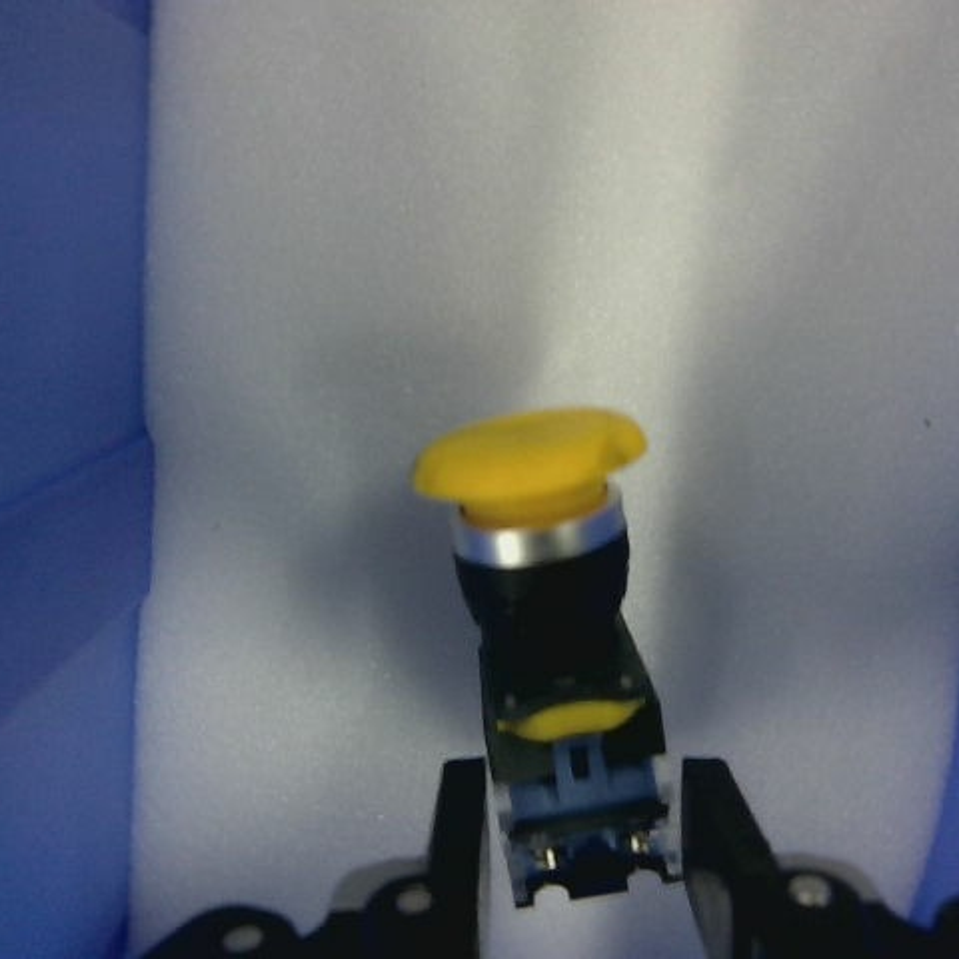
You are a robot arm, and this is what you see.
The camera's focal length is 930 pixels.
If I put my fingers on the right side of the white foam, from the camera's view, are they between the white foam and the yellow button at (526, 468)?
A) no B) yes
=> A)
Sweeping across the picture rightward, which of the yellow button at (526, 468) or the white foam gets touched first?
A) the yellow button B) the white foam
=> A)
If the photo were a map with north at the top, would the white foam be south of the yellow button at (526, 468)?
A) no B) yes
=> A)
